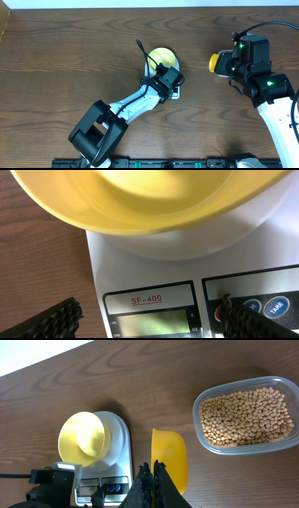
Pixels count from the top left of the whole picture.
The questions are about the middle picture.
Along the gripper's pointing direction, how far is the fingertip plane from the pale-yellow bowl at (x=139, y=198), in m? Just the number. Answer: 0.024
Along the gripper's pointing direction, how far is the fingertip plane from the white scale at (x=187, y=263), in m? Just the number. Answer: 0.015
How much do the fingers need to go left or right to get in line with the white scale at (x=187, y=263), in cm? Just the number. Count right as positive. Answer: 2.5
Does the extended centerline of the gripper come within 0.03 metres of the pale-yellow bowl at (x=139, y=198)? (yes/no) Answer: No
